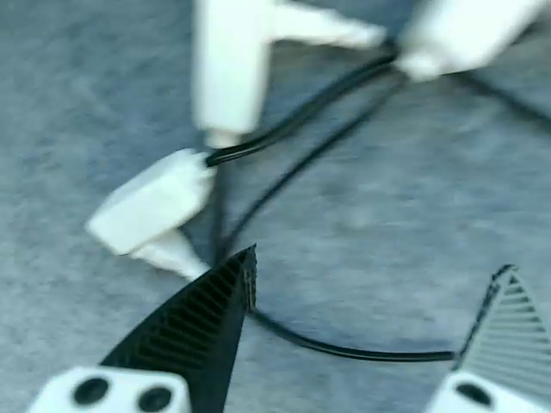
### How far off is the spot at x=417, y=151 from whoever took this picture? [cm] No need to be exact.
17 cm

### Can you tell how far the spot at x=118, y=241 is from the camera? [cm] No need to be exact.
16 cm

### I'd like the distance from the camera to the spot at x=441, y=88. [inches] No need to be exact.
6 in

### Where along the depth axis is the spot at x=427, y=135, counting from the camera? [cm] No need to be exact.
17 cm

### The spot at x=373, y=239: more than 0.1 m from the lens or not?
Yep

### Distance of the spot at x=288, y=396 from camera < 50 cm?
Yep

